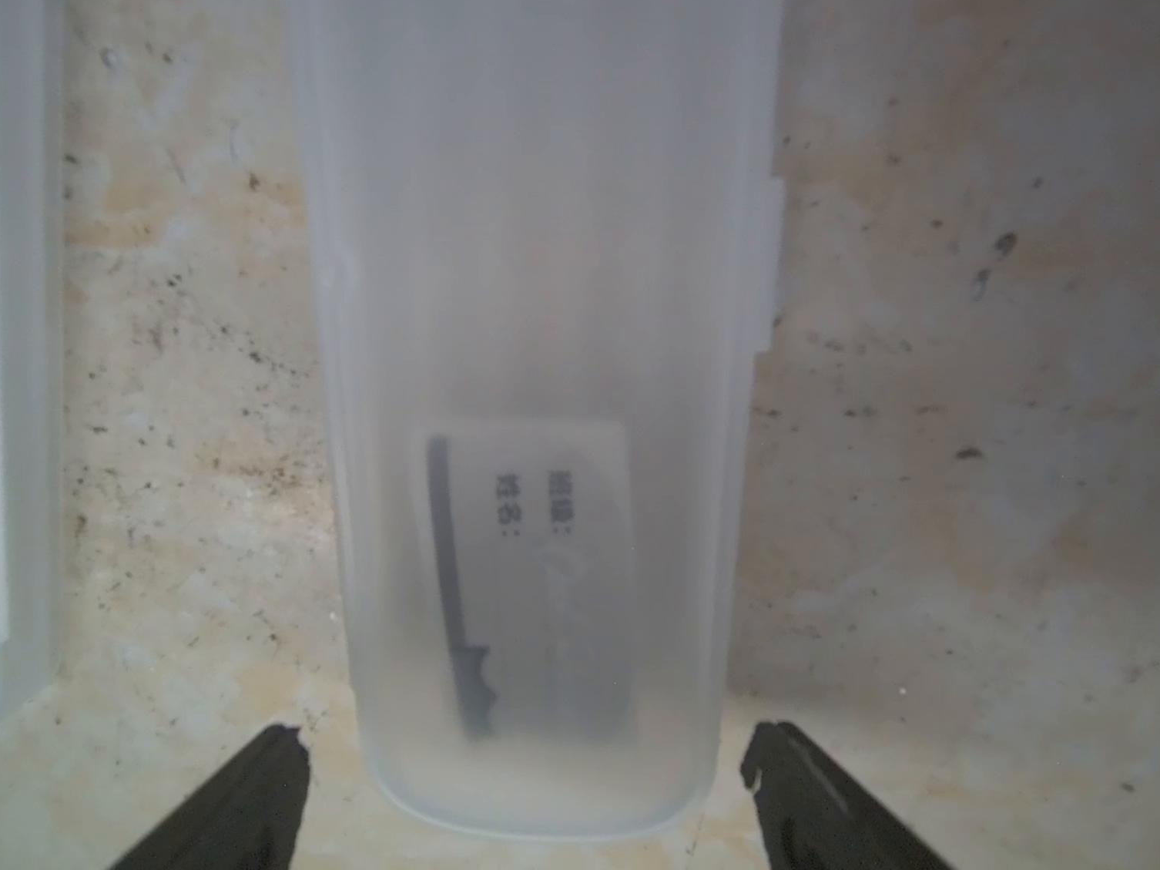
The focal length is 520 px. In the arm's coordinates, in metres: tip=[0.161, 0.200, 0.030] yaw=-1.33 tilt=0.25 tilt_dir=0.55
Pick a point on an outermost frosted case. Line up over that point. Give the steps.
Outermost frosted case: at (494, 65)
Spot straight below the gripper: (541, 652)
Gap right in the picture ≈ -0.008 m
Gap up in the picture ≈ 0.109 m
Picture right, in the arm's axes = (cos(yaw), sin(yaw)) = (cos(-1.33), sin(-1.33)) = (0.238, -0.971)
Picture up, in the arm's axes = (-sin(yaw), cos(yaw)) = (0.971, 0.238)
Move = gap right * picture right + gap up * picture up = -0.008 * (0.238, -0.971) + 0.109 * (0.971, 0.238) = (0.104, 0.034) m
Target = tip + move = (0.161, 0.200) + (0.104, 0.034) = (0.265, 0.234) m
Length of the move = sqrt(0.104^2 + 0.034^2) = 0.109 m
Lined up already (within 0.02 m)? 0.109 >= 0.02, so no
